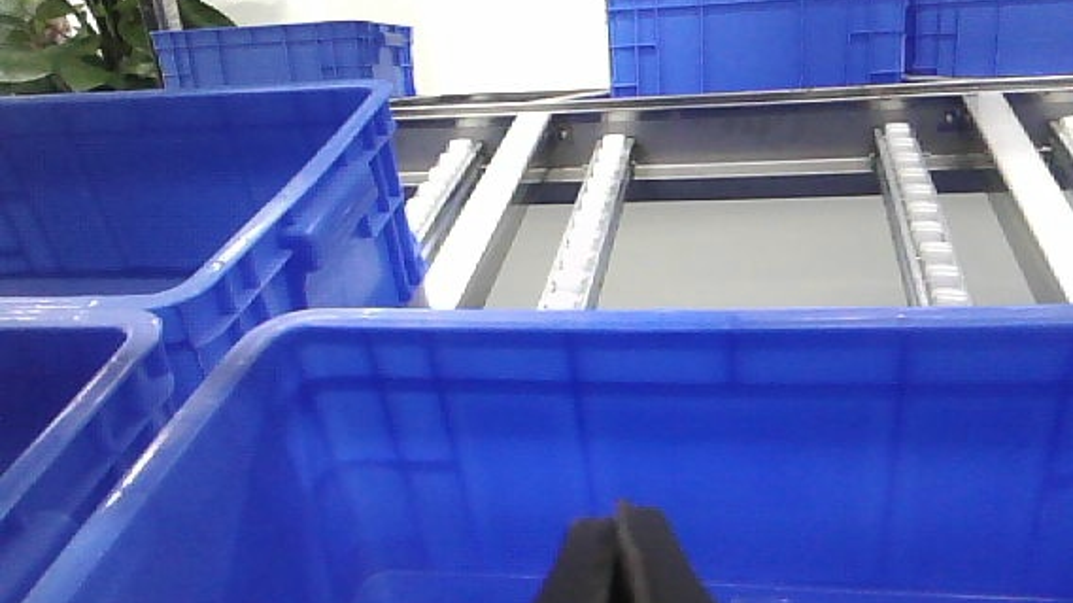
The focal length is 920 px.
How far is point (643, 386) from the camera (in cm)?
39.4
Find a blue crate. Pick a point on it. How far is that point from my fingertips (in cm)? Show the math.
Where the fingertips would meet: at (617, 583), depth ≈ 11.7 cm
Blue crate: at (824, 29), depth ≈ 120.9 cm
Forward = object depth − fingertip depth = 120.9 − 11.7 = 109.2 cm
Right of the fingertips ≈ 27.6 cm
Down from the fingertips ≈ -42.4 cm
Total distance = √(forward² + right² + down²) = √(109.2² + 27.6² + (-42.4)²) = 120.4 cm
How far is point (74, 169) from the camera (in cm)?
74.6
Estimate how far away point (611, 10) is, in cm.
123.0
